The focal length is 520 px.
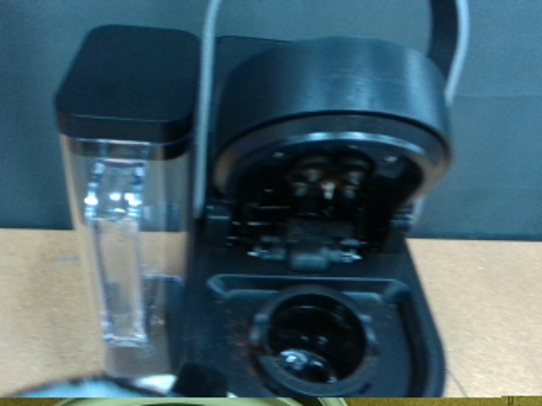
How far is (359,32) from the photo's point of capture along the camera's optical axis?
1.799 feet

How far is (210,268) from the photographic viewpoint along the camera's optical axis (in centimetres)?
25.7

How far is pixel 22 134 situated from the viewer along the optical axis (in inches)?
21.80

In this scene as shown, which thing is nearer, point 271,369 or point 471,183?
point 271,369

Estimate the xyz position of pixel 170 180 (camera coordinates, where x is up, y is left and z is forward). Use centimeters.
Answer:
(1.4, 6.8, 32.1)

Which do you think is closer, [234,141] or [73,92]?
[234,141]

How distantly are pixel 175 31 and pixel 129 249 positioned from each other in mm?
166

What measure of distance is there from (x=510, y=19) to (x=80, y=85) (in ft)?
1.513

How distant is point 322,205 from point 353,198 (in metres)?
0.021

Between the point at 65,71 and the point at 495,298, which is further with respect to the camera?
the point at 495,298

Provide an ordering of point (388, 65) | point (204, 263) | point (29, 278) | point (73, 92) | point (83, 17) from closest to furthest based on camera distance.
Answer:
1. point (388, 65)
2. point (204, 263)
3. point (73, 92)
4. point (83, 17)
5. point (29, 278)

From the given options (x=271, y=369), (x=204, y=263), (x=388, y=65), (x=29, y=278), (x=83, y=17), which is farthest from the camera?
(x=29, y=278)

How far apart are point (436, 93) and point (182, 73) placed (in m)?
0.177

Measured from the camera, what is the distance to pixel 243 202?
0.259 meters

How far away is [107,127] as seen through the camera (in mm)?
287

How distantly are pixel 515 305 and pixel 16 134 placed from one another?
0.603 metres

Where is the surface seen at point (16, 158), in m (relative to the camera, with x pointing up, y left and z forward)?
(0.048, 0.286, 0.569)

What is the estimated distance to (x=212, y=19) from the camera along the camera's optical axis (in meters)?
0.223

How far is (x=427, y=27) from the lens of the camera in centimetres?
55.2

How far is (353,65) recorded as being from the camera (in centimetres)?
19.3

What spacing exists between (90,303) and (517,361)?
0.466 metres

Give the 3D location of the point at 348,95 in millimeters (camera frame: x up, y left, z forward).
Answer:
(39, -25, 189)

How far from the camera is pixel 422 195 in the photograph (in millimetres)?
242
